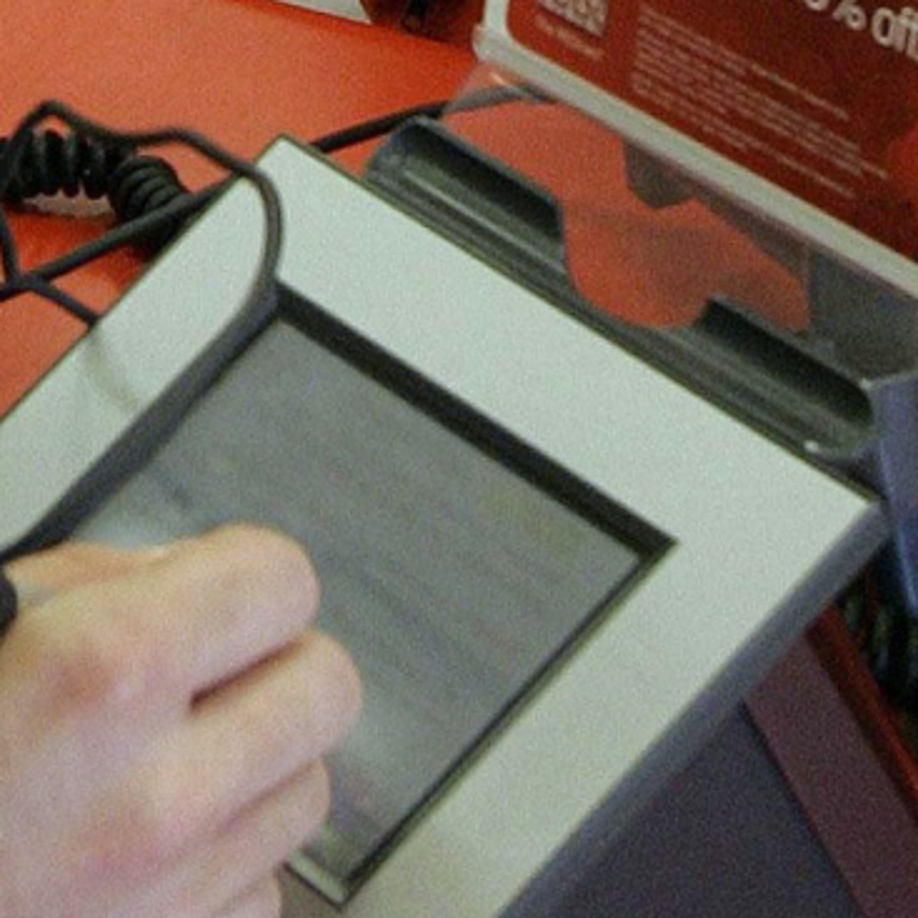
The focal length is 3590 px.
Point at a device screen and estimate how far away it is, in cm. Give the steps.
Location: (391, 554)
Endpoints: (256, 338), (496, 724)
Span in pixels = sqrt((496 - 256)**2 + (724 - 338)**2) = 455 px
Physical span ~ 9.2 cm
Depth = focal length * physical span / span in pixels = 3590 * 9.2 / 455 = 72.6 cm
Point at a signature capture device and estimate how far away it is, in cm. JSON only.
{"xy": [534, 586], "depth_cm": 71.0}
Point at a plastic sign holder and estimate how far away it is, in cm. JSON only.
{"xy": [831, 43], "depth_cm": 71.8}
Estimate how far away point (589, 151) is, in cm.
78.9
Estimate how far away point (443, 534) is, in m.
0.725
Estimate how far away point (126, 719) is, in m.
0.678
